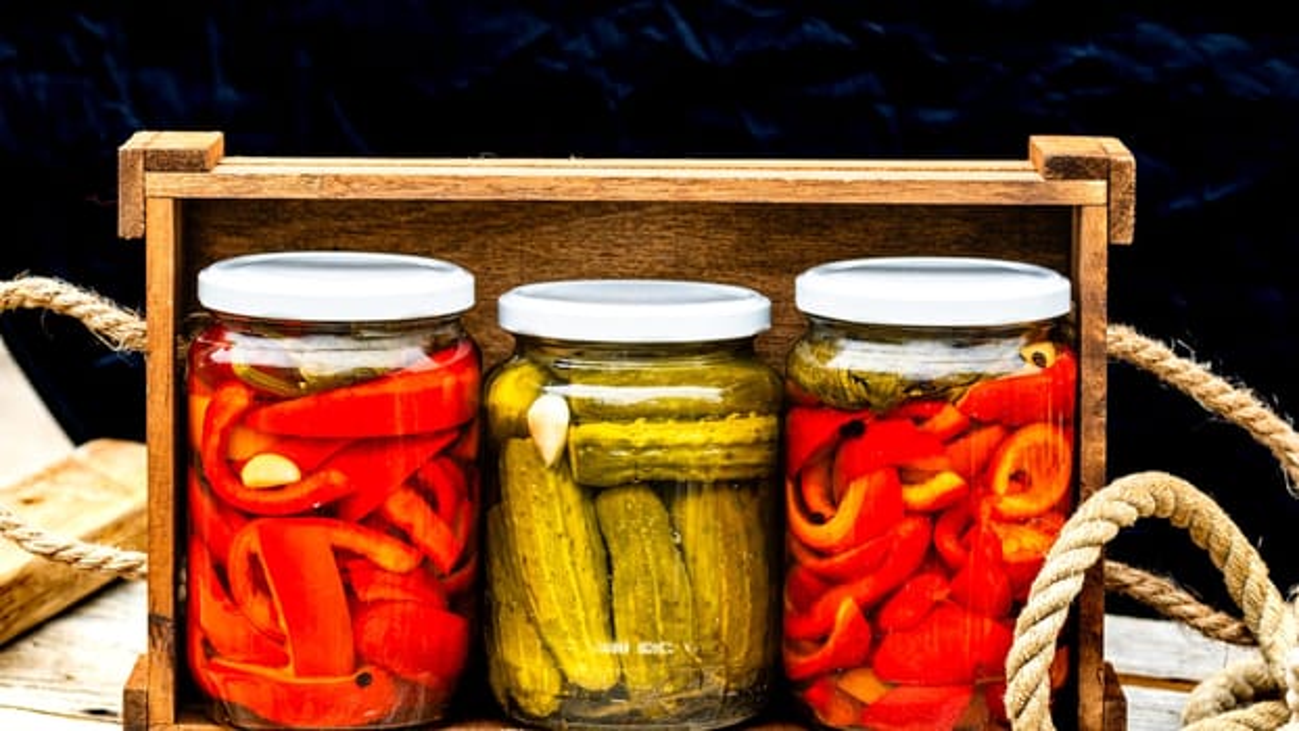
Relative to the camera, the pickled cucumber near column 560, row 562 sits at a depth of 937 mm.
The camera depth at the white metal lid near column 335, row 287 is 926 mm.
The z-distance from the camera to the spot at pixel column 230, row 525 is 938 mm.
The spot at pixel column 61, row 30 is at a depth of 1242 mm.
The red bell pepper slice near column 385, row 402 lies at roughly 928 mm from the camera.
The jar lid rim near column 932, row 291 has a depth from the camera of 920 mm.
Looking through the camera, the spot at pixel column 247, row 19 is about 1214 mm away.
Along the camera's viewing axis, the spot at pixel column 1268, row 90 is 1151 mm out.
